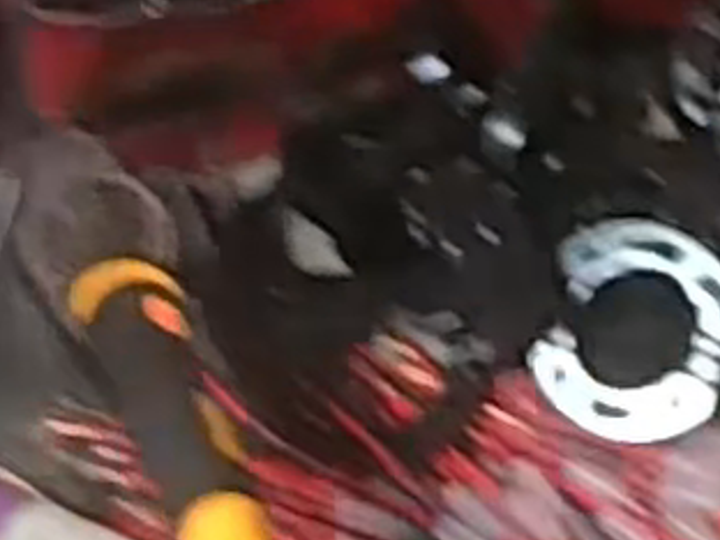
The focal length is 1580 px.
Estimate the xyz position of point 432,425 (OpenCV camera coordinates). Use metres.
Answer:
(0.020, 0.044, 0.444)

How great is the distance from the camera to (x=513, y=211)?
1.496ft

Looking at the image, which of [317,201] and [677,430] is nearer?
[677,430]

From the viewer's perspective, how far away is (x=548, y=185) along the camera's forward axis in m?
0.488

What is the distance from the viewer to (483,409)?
0.447 meters

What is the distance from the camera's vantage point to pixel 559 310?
0.449 meters

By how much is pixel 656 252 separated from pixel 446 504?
0.092m

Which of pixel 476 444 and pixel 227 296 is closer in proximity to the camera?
pixel 476 444

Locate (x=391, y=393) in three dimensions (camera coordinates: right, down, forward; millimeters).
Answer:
(9, 36, 460)

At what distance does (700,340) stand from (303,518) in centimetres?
11.9

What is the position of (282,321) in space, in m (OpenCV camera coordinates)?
(-0.024, 0.016, 0.490)

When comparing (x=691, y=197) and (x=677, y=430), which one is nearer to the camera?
(x=677, y=430)

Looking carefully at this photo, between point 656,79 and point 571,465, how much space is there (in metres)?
0.136

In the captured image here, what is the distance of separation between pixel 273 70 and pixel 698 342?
0.158 meters

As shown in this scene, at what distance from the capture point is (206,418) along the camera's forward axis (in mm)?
334

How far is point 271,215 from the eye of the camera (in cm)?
51.1

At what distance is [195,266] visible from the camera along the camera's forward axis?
0.491 m

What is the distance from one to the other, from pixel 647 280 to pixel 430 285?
6.4cm

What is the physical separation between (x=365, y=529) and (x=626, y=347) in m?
0.089

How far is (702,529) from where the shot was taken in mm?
422

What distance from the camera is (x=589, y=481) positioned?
0.428 m
